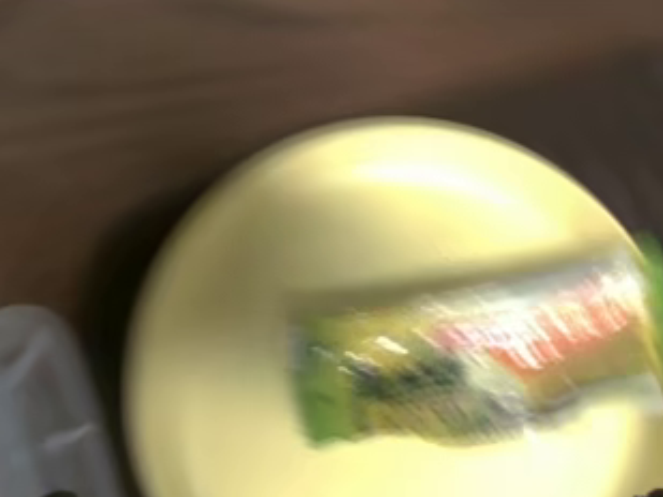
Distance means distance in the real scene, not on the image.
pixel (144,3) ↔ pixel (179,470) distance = 19.5 centimetres
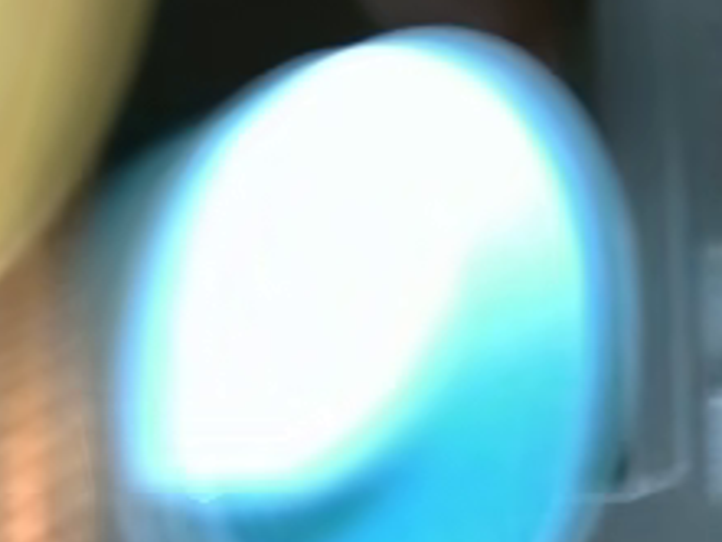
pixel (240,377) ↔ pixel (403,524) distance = 4.9 centimetres
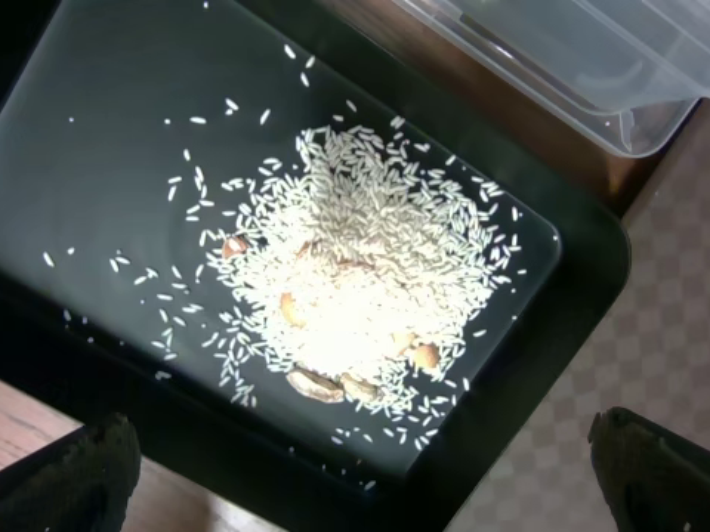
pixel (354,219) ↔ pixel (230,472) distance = 12.4 centimetres
